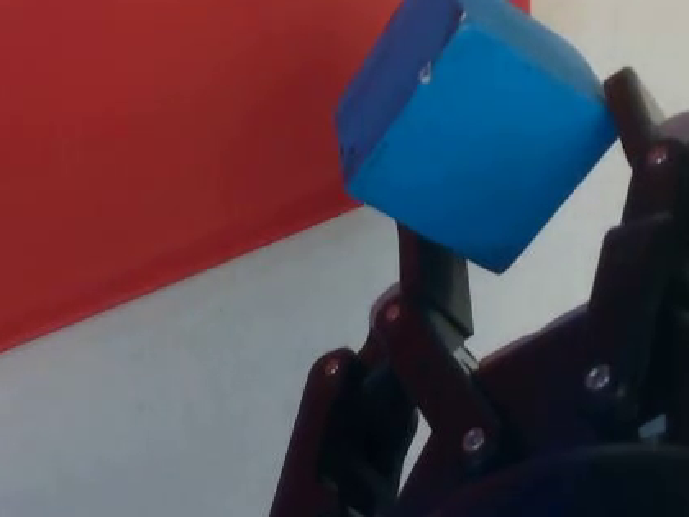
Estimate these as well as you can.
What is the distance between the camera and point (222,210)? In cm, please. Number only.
40.6
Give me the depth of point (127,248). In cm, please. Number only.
41.1
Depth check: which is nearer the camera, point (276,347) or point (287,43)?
point (287,43)
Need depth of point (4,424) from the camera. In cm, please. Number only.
45.0
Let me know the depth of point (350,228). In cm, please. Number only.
41.4
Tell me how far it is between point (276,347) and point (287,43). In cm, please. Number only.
13.4
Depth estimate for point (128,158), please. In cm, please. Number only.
39.3
